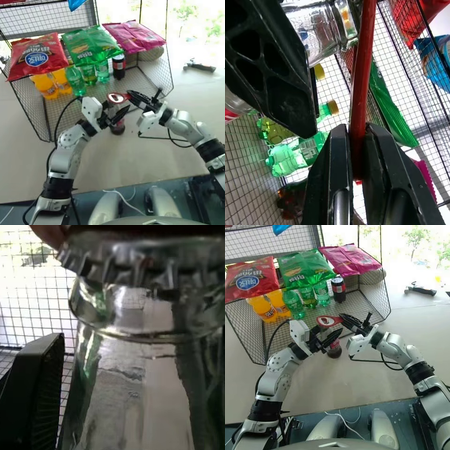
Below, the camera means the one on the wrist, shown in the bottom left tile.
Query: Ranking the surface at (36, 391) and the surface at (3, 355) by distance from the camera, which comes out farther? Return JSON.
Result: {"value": "surface at (3, 355)"}
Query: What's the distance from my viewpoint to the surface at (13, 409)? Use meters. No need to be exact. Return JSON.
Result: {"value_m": 0.06}
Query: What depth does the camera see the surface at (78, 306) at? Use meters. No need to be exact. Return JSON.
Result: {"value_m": 0.07}
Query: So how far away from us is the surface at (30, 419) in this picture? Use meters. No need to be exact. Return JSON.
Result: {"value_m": 0.06}
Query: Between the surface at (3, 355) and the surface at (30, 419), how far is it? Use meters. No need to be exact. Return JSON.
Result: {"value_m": 0.33}
